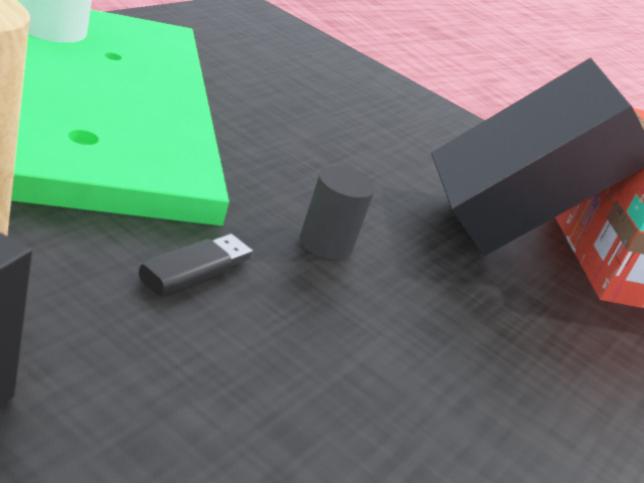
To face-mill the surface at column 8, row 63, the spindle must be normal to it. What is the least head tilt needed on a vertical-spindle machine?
90°.

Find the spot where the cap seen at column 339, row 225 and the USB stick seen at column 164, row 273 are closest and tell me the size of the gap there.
1.2in.

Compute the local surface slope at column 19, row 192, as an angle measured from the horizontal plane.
90°.

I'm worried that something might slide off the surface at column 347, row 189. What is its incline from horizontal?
1°.

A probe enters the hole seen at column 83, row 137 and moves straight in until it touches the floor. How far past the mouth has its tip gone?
0.2in.

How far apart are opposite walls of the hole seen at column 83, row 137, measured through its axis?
0.5in.

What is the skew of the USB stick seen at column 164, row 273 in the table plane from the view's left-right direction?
49°.

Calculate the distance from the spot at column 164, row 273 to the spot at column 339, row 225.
3.0in.

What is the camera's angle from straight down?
58°.

